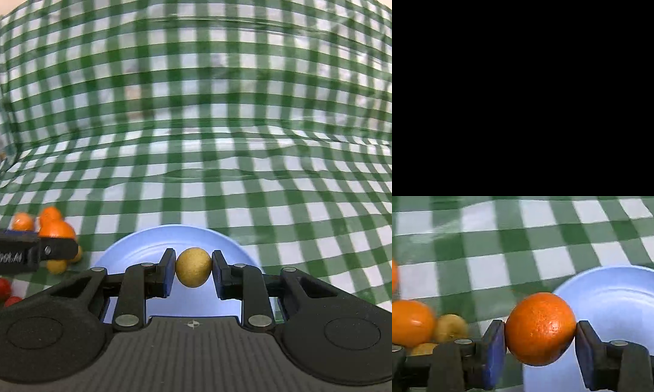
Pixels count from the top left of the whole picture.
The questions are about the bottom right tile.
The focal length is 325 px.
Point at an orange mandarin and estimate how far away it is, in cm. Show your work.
Pixel: (541, 328)
Edge pixels: (514, 357), (566, 301)
Size in pixels = √((566 − 514)² + (357 − 301)²) = 76 px
Real size ≈ 3.5 cm
Depth = focal length × real size / size in pixels = 325 × 3.5 / 76 = 15.0 cm
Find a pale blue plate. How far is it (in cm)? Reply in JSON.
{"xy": [634, 303], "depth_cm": 28.9}
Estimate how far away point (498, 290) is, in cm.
27.5
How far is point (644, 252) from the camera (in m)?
0.337
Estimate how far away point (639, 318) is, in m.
0.283
